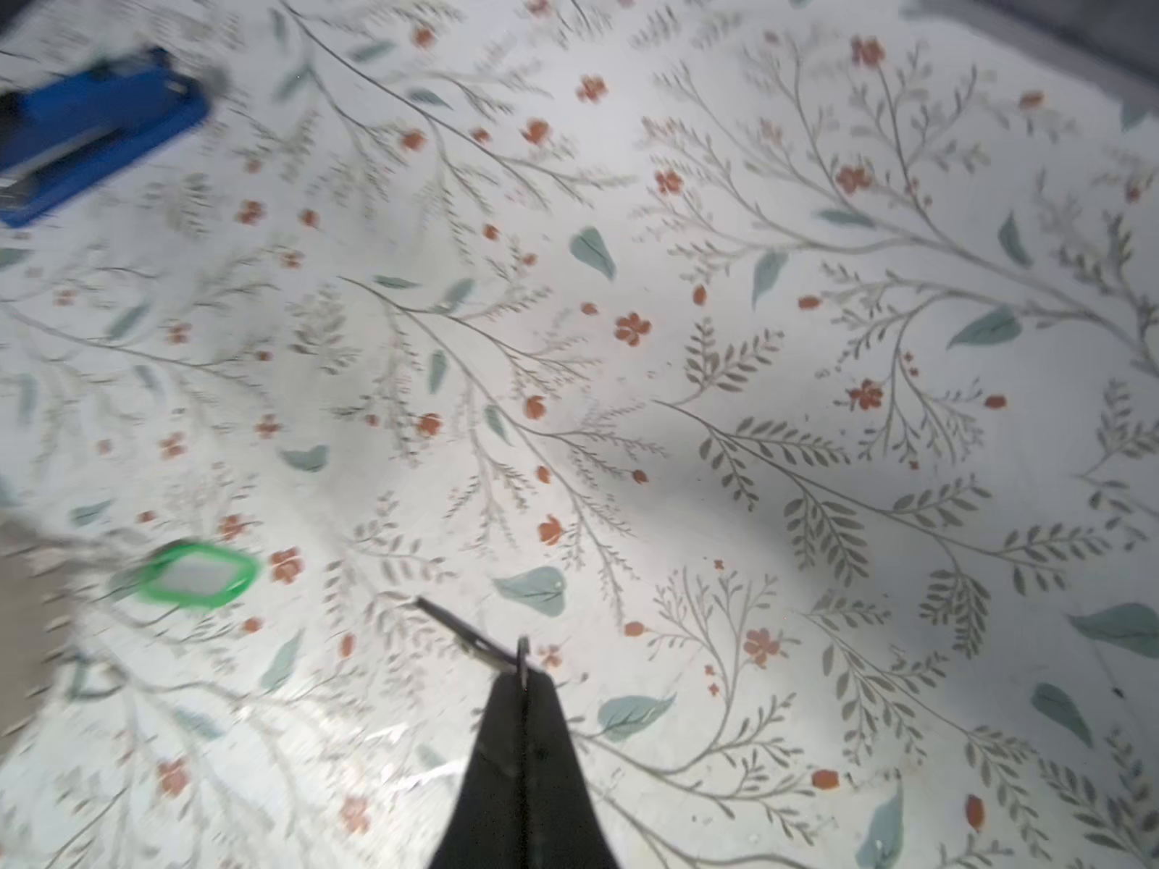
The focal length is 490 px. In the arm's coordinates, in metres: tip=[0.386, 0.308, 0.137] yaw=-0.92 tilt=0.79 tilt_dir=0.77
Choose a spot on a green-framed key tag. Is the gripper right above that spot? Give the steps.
Green-framed key tag: at (198, 576)
Where the gripper would land: (556, 641)
Error right in the image ≈ -0.176 m
Error up in the image ≈ 0.028 m
Image right, in the arm's axes = (cos(yaw), sin(yaw)) = (cos(-0.92), sin(-0.92)) = (0.606, -0.796)
Image up, in the arm's axes = (-sin(yaw), cos(yaw)) = (0.796, 0.606)
Move = error right × image right + error up × image up = -0.176 × (0.606, -0.796) + 0.028 × (0.796, 0.606) = (-0.084, 0.157) m
New position = tip + move = (0.386, 0.308) + (-0.084, 0.157) = (0.302, 0.465) m
Length of the move = √((-0.084)² + 0.157²) = 0.178 m
Lined up (within 0.02 m)? 0.178 ≥ 0.02, so no
